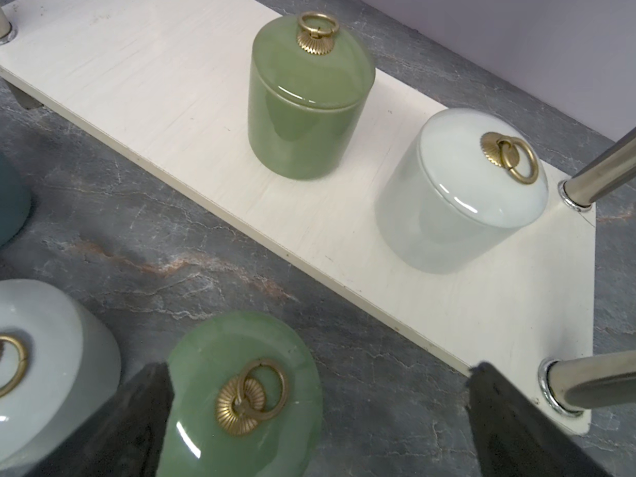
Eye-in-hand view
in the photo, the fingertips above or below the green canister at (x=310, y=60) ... below
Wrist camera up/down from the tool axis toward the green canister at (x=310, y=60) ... up
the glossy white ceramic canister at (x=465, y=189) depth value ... 0.174 m
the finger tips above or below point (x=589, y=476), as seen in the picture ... above
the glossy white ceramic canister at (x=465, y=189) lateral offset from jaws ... 0.074 m to the right
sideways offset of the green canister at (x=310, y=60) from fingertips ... 0.004 m to the left
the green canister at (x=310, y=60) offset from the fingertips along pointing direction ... 0.139 m
